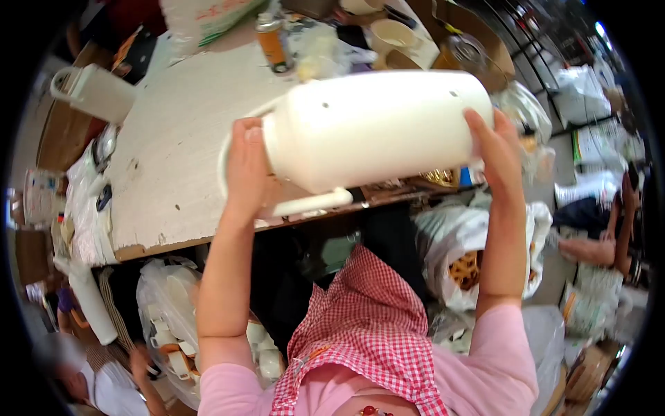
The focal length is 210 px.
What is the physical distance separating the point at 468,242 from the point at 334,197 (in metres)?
0.48

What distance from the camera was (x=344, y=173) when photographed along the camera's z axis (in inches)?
9.67

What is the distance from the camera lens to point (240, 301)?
27.3 cm

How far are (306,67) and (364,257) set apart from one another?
49.8cm

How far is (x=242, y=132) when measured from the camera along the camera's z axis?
23.9 cm

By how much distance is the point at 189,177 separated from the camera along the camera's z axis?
443mm

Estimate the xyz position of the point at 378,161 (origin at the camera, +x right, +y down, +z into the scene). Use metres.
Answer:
(0.054, -0.064, 0.243)

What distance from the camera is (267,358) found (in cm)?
50.7

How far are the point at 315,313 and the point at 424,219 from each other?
0.66 meters

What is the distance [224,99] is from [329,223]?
2.524ft

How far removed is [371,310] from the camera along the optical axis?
46.3 cm

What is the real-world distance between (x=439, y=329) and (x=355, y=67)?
0.77 metres

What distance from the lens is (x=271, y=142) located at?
0.23 meters

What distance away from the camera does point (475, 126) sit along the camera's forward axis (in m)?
0.21

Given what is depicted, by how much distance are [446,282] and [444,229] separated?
243 mm

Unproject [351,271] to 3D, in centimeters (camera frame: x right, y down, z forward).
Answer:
(5.4, 15.7, 59.5)

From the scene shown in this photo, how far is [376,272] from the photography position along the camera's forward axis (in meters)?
0.53

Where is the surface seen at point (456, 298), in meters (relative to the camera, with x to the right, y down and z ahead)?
(0.415, 0.275, 0.591)
